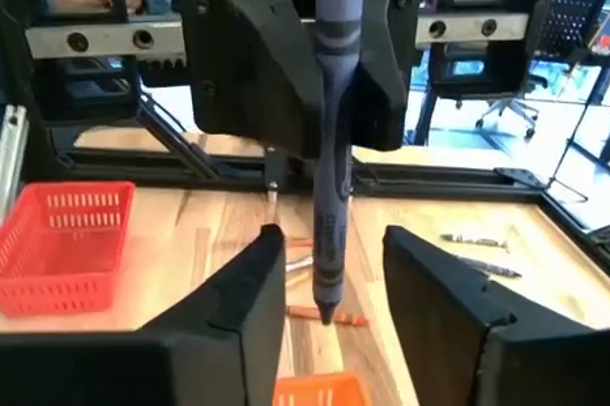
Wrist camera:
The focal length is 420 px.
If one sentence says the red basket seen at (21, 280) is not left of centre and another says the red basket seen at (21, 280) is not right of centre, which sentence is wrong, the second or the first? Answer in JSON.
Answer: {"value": "the first"}
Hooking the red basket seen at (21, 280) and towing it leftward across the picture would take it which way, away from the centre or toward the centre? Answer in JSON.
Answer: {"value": "away from the centre"}
